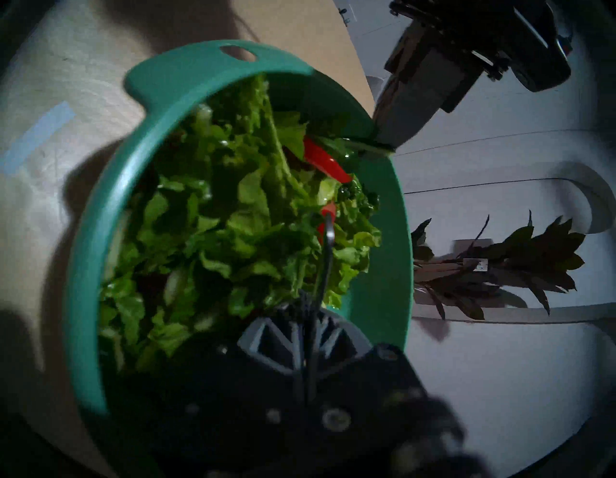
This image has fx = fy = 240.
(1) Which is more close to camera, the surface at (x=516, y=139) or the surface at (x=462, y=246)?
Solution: surface at (x=462, y=246)
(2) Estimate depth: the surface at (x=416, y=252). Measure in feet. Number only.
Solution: 4.1
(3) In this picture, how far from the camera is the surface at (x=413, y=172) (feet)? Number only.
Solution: 7.2
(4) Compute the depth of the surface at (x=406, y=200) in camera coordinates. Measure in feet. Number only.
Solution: 7.3
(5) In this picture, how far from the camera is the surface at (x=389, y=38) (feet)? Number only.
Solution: 5.4
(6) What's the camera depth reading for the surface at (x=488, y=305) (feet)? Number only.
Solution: 3.7
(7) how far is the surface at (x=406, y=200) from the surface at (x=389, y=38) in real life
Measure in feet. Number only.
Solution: 4.7
